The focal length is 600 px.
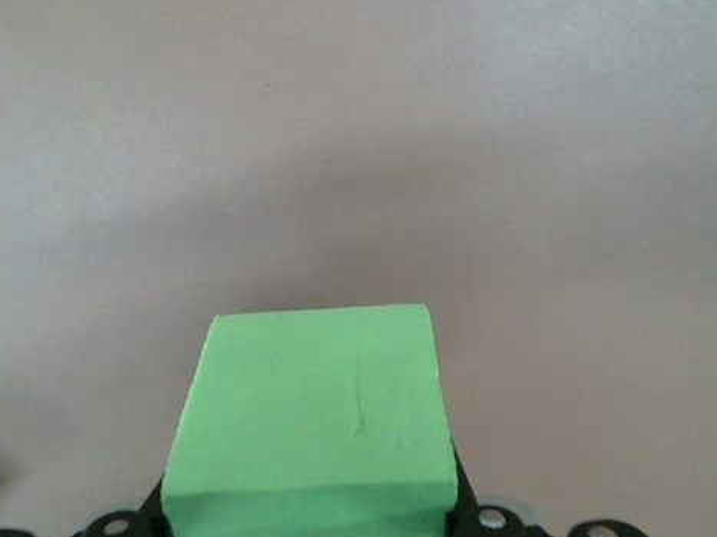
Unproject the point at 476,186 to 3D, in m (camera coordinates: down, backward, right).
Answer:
(-0.046, -0.330, 0.066)

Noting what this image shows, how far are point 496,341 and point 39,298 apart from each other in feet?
1.000

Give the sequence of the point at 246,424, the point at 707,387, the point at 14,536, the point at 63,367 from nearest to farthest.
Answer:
1. the point at 14,536
2. the point at 246,424
3. the point at 707,387
4. the point at 63,367

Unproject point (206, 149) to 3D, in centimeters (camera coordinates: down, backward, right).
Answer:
(-7.1, -35.2, -9.1)

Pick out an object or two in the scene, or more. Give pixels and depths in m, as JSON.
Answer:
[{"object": "green block", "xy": [309, 433], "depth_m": 0.128}]

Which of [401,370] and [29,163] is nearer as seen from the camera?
[401,370]

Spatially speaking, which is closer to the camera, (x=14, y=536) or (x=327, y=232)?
(x=14, y=536)

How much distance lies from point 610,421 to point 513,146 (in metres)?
0.176

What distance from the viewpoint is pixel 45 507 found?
46.1 cm

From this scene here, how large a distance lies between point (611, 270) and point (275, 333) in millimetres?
236

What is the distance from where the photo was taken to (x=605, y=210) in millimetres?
322

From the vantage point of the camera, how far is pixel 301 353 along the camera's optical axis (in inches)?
6.09

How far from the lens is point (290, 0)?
0.317m

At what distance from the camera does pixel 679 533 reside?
374 mm

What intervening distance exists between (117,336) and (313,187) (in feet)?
0.572

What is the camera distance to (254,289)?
37.4 cm

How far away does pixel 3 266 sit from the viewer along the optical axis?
1.317ft

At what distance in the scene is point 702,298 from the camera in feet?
1.075
